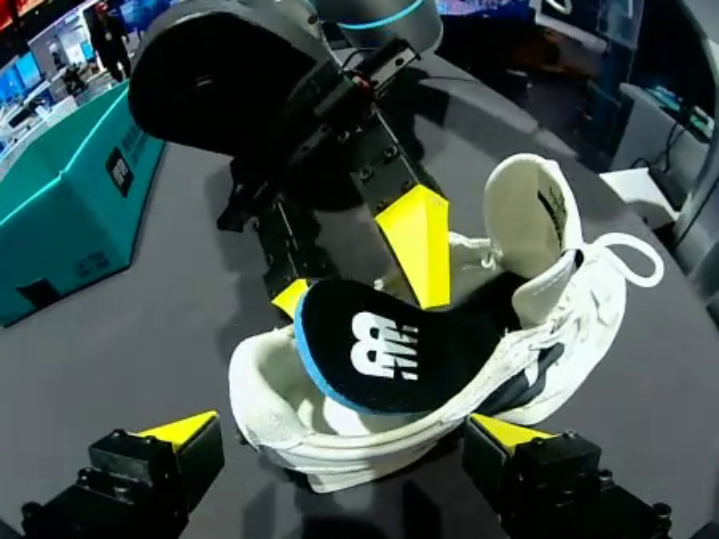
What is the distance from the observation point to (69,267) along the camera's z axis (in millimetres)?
287

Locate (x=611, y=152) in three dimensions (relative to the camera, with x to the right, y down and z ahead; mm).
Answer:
(1755, -865, 1775)

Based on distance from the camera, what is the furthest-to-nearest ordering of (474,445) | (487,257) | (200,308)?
(200,308) > (487,257) > (474,445)

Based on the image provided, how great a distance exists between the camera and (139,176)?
393mm

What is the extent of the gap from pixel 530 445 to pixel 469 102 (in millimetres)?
555

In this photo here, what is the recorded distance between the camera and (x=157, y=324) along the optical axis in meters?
0.28

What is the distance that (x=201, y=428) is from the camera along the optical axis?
0.09 meters

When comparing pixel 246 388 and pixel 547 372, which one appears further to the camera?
pixel 547 372

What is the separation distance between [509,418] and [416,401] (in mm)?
114

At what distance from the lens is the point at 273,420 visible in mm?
116

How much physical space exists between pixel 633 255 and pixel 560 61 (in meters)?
3.97

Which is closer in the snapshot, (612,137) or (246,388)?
(246,388)

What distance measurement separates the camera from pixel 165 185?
0.42 metres

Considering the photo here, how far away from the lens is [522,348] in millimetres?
129

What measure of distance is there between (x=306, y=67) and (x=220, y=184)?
1.021 ft

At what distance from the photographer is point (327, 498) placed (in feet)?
0.60

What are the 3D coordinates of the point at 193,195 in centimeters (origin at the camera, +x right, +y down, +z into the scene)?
(-21.4, -10.0, 39.4)

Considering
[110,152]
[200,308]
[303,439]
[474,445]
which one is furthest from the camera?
[110,152]

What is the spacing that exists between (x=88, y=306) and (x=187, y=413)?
0.21 m

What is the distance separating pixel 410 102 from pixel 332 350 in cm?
50.7

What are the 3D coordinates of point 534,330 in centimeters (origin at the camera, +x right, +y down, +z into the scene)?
(7.7, 2.6, 13.3)

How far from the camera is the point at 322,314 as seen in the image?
0.335 feet
